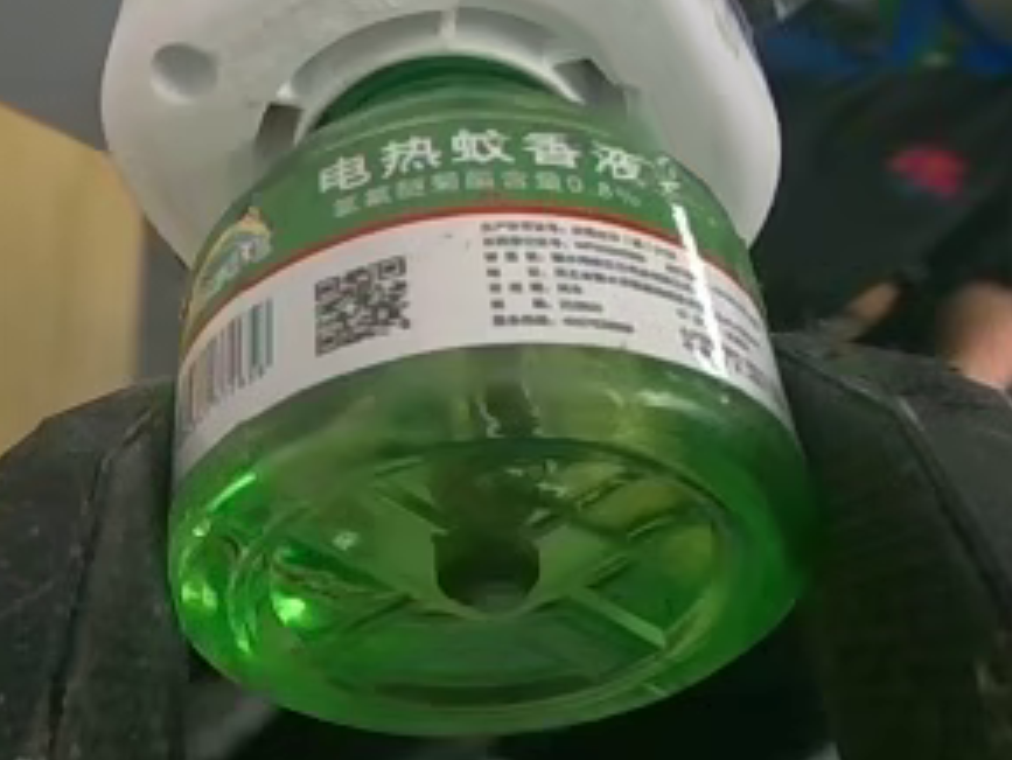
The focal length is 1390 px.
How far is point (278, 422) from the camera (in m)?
0.08
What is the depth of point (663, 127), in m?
0.12
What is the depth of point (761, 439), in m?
0.08
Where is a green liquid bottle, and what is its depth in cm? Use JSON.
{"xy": [495, 492], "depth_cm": 8.3}
